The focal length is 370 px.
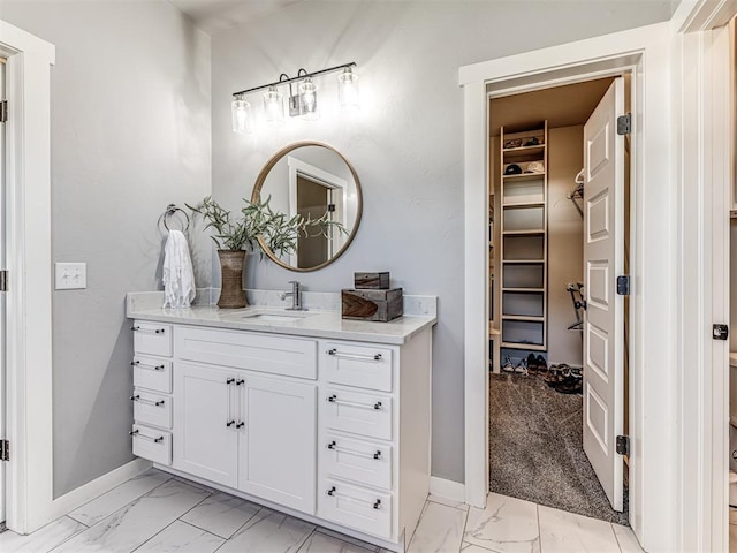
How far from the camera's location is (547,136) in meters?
3.88

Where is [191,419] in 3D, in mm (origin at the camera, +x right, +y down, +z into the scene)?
(-844, 685, 1780)

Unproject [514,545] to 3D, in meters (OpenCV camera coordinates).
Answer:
(0.59, 1.10, 1.52)

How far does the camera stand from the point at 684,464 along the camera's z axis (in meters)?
1.37

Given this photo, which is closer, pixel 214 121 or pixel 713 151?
pixel 713 151

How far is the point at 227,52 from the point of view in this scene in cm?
239

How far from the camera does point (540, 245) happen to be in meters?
4.07

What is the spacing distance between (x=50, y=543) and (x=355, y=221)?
1921 mm

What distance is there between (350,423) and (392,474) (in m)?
0.23

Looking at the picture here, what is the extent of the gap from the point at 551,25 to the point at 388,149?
0.88m

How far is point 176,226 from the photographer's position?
228cm

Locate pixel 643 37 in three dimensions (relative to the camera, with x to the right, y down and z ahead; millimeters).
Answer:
(1076, -936, 1461)

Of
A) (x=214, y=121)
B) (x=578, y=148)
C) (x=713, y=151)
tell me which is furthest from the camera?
(x=578, y=148)

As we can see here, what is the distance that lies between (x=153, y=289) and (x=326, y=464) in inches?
55.7

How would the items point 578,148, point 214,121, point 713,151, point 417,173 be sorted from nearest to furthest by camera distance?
point 713,151 < point 417,173 < point 214,121 < point 578,148

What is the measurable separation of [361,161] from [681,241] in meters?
1.44

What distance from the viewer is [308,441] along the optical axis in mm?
1518

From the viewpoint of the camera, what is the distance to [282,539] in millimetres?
1543

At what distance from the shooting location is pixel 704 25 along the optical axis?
1.29 meters

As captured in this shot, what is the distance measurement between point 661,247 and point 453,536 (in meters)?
1.44

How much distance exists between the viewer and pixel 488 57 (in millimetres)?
1733

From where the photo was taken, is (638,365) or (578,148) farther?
(578,148)

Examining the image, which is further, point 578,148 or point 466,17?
point 578,148
